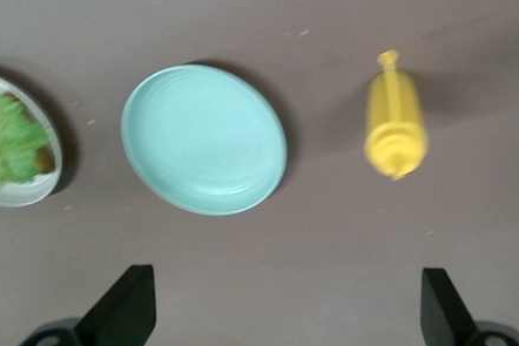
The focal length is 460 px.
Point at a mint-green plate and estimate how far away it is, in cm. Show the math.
Location: (204, 140)
Edges: (127, 101), (280, 178)
Apparent size = √((280 − 127)² + (178 − 101)²) = 171 px
True size ≈ 20.0 cm
Distance from the camera = focal length × true size ÷ apparent size = 460 × 20.0 ÷ 171 = 53.8 cm
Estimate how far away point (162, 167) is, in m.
0.577
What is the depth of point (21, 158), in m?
0.586
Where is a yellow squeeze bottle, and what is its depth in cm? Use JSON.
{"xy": [397, 138], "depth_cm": 36.2}
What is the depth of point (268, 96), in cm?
52.7
